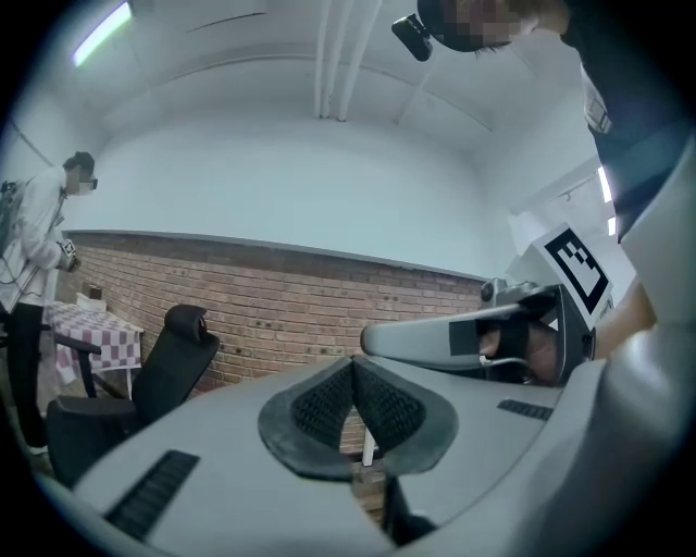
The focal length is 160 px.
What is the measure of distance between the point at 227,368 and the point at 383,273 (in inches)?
46.85

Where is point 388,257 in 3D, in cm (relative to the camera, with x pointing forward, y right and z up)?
(102.1, 24.8, 11.2)

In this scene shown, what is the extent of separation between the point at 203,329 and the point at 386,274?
1193 mm

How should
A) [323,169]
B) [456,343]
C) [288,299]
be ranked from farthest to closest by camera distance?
[323,169] > [288,299] > [456,343]

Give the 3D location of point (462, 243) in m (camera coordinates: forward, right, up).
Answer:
(1.214, 0.952, 0.268)

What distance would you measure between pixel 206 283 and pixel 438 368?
1.255m

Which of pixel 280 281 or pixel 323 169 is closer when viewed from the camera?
pixel 280 281

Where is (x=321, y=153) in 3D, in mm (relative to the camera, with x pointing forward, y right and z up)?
(1104, -220, 944)

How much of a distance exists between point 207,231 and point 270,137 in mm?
929

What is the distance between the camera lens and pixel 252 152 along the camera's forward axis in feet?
3.233

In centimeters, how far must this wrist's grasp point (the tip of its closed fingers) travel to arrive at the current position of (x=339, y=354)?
95.8

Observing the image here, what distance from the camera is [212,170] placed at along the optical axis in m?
0.888

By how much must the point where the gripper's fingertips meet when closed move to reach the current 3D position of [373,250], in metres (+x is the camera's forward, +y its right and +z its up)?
(0.898, 0.141, 0.204)

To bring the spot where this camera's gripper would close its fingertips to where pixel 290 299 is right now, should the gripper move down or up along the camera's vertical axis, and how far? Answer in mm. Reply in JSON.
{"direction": "down", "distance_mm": 99}

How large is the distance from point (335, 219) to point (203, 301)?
1001 millimetres

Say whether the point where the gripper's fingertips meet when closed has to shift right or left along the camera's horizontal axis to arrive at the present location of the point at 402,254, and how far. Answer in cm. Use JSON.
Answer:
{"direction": "right", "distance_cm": 34.3}

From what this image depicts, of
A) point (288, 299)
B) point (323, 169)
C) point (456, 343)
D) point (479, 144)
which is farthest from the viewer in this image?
point (479, 144)

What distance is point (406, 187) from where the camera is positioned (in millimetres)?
1201

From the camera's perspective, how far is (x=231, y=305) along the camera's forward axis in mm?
879

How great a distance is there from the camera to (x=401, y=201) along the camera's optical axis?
3.779 feet

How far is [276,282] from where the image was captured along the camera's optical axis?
0.973 metres

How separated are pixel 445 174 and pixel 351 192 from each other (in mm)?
1108

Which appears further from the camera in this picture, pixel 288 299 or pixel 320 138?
pixel 320 138

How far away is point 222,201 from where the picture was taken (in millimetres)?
863

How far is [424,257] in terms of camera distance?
1085mm

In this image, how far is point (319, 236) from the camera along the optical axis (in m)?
0.953

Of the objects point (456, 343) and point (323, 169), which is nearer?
point (456, 343)
